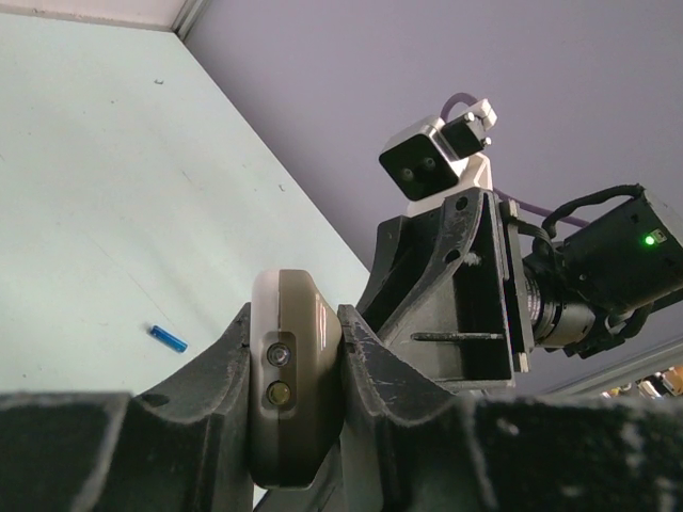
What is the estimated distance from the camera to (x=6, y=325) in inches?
15.39

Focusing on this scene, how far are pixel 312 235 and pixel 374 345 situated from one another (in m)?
0.718

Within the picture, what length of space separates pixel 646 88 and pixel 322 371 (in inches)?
30.19

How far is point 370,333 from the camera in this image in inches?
4.68

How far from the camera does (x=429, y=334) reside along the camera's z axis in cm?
21.5

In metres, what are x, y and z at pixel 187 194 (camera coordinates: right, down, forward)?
(-0.224, -0.089, 0.652)

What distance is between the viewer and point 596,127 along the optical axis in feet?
2.352

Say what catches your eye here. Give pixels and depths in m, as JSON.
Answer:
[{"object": "blue battery", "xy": [168, 339], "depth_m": 0.492}]

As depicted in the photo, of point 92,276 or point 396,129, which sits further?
point 396,129

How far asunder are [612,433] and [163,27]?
40.68 inches

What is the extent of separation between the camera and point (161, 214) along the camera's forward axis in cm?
59.7

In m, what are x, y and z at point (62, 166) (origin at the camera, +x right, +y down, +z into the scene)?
(-0.337, -0.108, 0.528)

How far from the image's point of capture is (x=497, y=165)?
788 millimetres

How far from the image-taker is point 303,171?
91.6 cm

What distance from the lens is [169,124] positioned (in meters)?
0.714

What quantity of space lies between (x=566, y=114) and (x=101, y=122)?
2.254 ft

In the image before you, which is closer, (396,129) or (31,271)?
(31,271)

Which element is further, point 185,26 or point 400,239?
point 185,26
